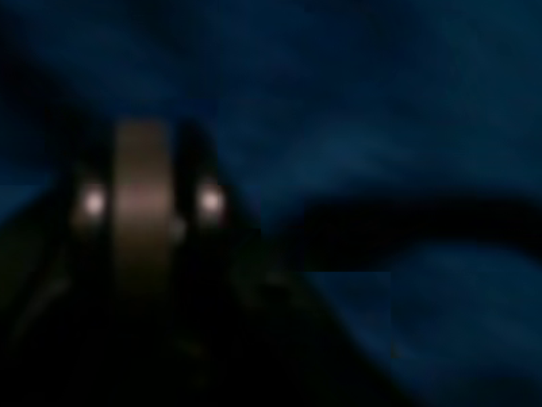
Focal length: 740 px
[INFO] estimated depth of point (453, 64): 5.6 in
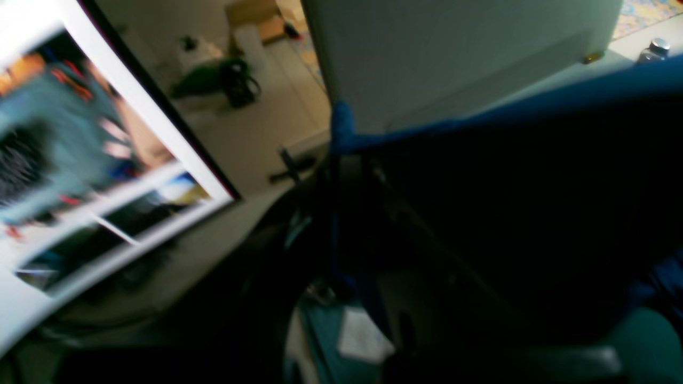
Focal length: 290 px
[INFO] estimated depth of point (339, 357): 17.6 in
